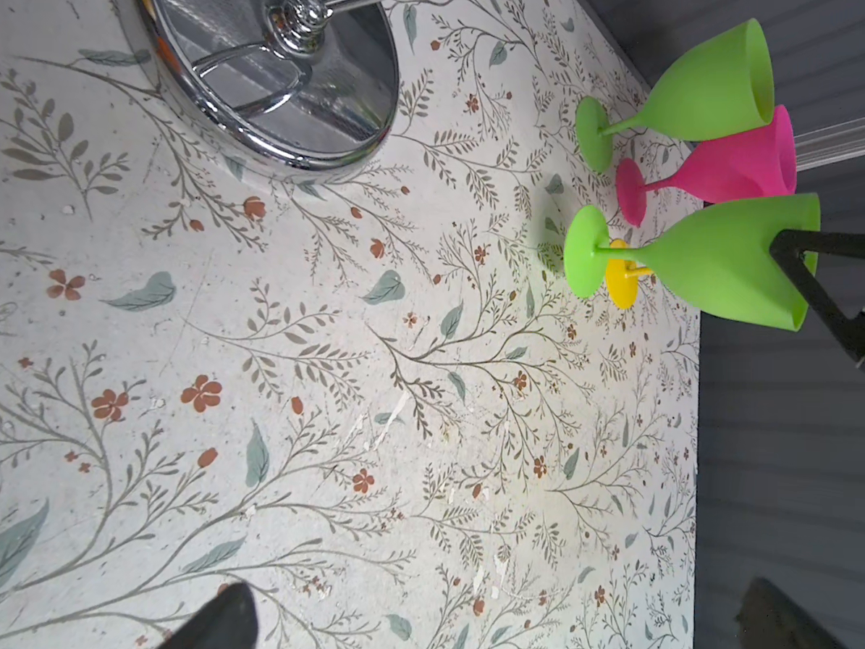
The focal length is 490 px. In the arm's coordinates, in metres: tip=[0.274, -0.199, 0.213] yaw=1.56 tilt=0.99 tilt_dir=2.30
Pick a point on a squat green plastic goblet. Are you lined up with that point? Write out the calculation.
Squat green plastic goblet: at (710, 99)
Spot straight below the gripper: (169, 492)
Gap right in the picture ~ 0.339 m
Gap up in the picture ~ 0.276 m
Picture right, in the arm's axes = (cos(yaw), sin(yaw)) = (cos(1.56), sin(1.56)) = (0.011, 1.000)
Picture up, in the arm's axes = (-sin(yaw), cos(yaw)) = (-1.000, 0.011)
Move = gap right * picture right + gap up * picture up = 0.339 * (0.011, 1.000) + 0.276 * (-1.000, 0.011) = (-0.272, 0.342) m
New position = tip + move = (0.274, -0.199) + (-0.272, 0.342) = (0.002, 0.143) m
Distance to move = sqrt((-0.272)**2 + 0.342**2) = 0.437 m
Lined up (within 0.02 m)? 0.437 >= 0.02, so no
